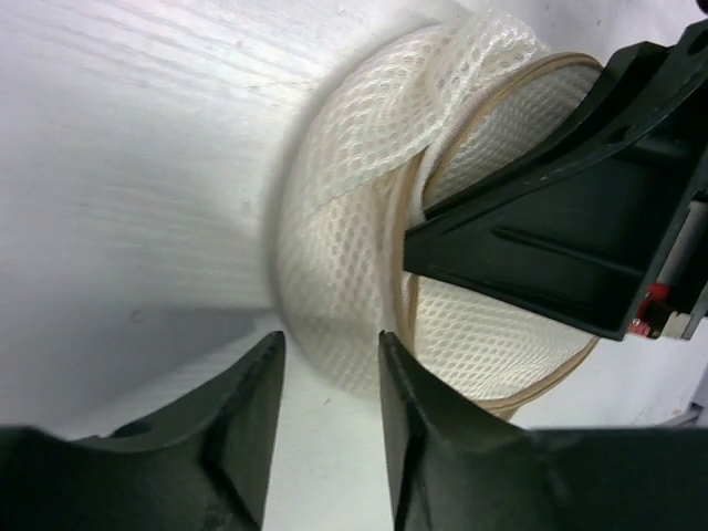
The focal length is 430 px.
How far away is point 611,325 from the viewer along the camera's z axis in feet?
0.468

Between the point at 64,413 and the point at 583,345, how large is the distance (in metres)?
0.266

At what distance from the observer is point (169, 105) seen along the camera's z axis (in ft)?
0.388

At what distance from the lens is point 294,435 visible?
18.6cm

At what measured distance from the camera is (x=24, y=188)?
106 mm

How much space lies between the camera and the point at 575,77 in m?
0.185

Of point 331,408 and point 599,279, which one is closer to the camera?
point 599,279

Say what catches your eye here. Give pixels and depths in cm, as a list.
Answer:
- bag (354, 254): 15.5 cm

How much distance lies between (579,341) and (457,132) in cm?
16.6

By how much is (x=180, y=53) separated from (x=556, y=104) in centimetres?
15.1

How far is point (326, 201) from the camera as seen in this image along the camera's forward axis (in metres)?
0.146

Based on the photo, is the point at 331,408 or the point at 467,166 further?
the point at 331,408

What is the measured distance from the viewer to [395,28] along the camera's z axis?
0.493 ft

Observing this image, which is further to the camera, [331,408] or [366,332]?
[331,408]

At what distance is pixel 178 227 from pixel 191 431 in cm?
7.6

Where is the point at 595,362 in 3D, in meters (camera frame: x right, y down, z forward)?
(0.193, 0.077, 0.351)

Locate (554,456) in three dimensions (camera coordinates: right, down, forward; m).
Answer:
(0.015, 0.014, 0.033)

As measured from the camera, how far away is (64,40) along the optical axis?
10.2 cm
